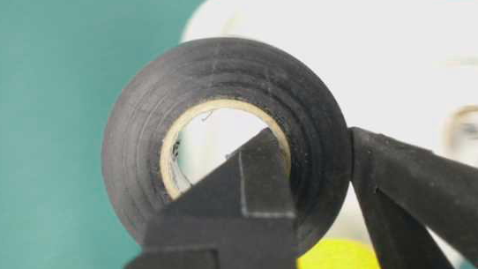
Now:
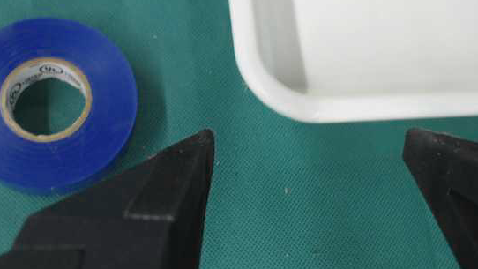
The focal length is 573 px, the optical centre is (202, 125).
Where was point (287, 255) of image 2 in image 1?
out of view
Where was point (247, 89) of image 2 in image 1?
out of view
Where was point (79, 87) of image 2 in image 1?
out of view
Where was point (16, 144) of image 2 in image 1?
out of view
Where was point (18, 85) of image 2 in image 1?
out of view
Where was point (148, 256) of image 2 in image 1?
on the gripper
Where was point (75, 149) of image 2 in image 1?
out of view
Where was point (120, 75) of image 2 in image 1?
out of view
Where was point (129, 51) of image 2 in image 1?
out of view
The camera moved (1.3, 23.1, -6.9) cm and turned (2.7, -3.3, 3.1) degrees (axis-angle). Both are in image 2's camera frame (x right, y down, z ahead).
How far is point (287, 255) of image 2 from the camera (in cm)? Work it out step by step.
Same point in image 1: out of view, so can't triangulate
Depth ≈ 25.1 cm
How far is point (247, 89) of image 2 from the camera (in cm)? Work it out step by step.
Same point in image 1: out of view, so can't triangulate
Depth ≈ 27.1 cm
